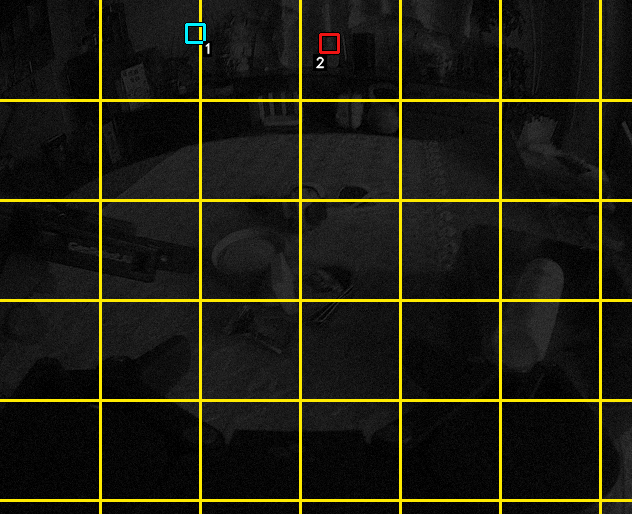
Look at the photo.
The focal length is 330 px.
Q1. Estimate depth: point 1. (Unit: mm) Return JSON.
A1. {"answer_mm": 1766}

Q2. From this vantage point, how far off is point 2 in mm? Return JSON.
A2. {"answer_mm": 1541}

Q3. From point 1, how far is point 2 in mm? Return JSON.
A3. {"answer_mm": 981}

